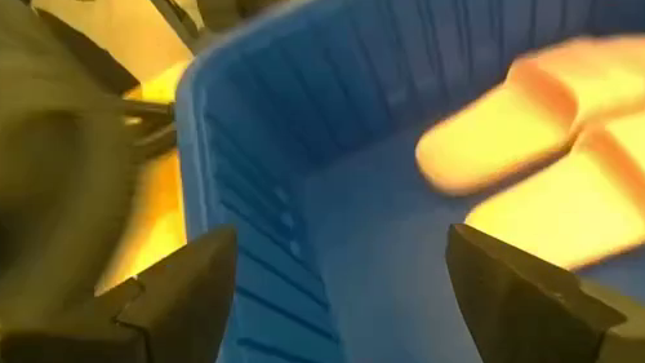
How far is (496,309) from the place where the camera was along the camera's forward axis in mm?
85

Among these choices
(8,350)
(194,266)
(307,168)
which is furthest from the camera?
(307,168)

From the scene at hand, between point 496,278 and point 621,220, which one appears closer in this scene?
point 496,278

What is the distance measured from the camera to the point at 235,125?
1.219ft

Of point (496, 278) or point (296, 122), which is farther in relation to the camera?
point (296, 122)

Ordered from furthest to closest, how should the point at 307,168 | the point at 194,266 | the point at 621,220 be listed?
the point at 307,168, the point at 621,220, the point at 194,266

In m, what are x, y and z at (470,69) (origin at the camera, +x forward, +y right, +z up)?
(0.438, 0.154, 0.117)

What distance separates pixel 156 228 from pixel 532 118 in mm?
479

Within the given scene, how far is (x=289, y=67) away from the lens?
378 mm

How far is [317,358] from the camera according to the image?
0.34 meters

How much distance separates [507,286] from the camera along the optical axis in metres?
0.08

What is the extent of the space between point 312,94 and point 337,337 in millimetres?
235

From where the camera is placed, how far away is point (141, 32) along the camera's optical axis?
2.13 m

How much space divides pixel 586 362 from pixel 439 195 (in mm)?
385

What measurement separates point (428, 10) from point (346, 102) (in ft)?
0.38

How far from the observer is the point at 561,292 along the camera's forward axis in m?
0.07

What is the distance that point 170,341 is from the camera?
0.07 meters

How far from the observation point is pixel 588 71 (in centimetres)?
39.0

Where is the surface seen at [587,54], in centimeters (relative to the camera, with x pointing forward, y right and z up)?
(40.5, 25.5, 12.2)

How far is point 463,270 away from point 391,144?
39.7 cm

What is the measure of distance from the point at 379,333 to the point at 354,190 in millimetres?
158

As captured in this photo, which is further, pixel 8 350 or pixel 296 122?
pixel 296 122

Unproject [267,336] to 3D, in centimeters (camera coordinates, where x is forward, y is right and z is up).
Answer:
(27.4, -3.6, -10.2)
